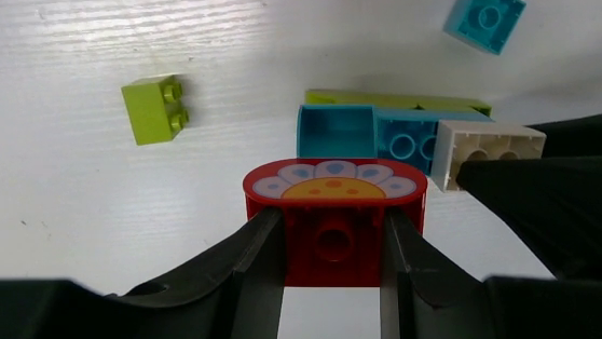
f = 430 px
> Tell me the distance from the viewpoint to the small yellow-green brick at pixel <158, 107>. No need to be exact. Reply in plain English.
In camera coordinates, the small yellow-green brick at pixel <158, 107> has a depth of 0.22m.
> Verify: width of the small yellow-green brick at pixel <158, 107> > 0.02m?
Yep
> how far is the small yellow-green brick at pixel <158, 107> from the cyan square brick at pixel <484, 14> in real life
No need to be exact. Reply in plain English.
The distance separating the cyan square brick at pixel <484, 14> and the small yellow-green brick at pixel <158, 107> is roughly 0.19m.
